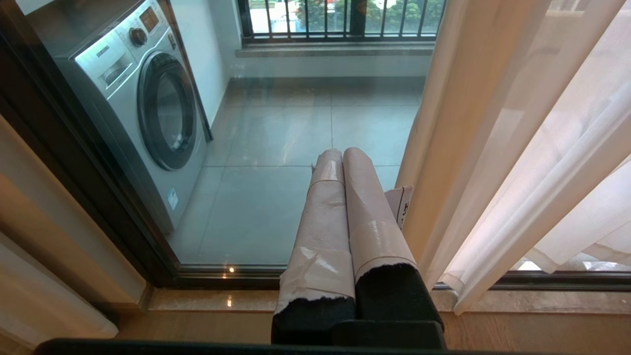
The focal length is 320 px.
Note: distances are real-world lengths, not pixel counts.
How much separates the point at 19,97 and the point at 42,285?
50.5cm

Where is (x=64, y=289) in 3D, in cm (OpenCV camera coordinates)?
(-73.2, 32.7, 92.1)

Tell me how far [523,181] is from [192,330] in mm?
1126

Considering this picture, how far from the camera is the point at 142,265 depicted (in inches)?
43.73

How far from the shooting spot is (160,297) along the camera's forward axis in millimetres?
1193

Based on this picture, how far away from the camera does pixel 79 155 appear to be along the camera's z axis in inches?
32.91

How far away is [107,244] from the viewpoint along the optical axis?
1010 millimetres

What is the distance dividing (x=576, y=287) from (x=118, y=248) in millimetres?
1652

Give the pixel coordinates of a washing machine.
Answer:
[147, 113]

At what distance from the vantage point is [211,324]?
1121 millimetres

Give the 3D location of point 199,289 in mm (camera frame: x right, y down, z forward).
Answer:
(-451, 432, 1232)

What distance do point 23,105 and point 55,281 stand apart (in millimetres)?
502

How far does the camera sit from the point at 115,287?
1.035m

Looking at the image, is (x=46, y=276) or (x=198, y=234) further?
(x=198, y=234)

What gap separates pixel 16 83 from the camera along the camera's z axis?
2.280ft

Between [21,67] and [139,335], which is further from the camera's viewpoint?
[139,335]

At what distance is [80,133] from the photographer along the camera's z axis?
2.683 ft
